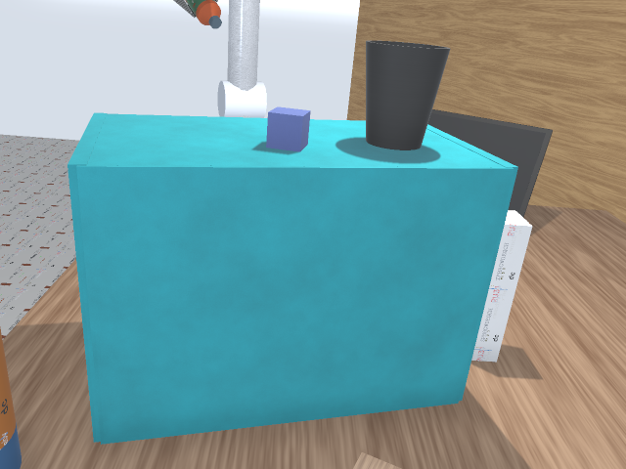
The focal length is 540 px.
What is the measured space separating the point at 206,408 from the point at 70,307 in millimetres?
295

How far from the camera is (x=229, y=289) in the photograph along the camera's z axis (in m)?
0.46

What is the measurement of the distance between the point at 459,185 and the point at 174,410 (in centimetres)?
33.0

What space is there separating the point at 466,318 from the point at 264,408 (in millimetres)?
218

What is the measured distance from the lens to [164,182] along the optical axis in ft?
1.34

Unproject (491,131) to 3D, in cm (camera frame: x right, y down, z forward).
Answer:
(34.4, -19.9, 105.0)

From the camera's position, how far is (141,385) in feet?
1.55

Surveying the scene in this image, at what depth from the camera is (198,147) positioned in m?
0.47

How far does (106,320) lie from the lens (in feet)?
1.44

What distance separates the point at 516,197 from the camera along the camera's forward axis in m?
1.01

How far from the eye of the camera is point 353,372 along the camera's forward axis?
20.95 inches

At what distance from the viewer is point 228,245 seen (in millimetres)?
442

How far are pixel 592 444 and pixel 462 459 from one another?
14.4 cm

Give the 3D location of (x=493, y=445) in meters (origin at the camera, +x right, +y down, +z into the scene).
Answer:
(0.177, 0.207, 0.535)

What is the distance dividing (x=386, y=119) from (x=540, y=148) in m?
0.61

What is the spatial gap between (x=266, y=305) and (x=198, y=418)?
0.13 m

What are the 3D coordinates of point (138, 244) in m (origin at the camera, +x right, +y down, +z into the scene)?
(-0.138, 0.008, 0.422)

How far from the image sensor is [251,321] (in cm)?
47.8
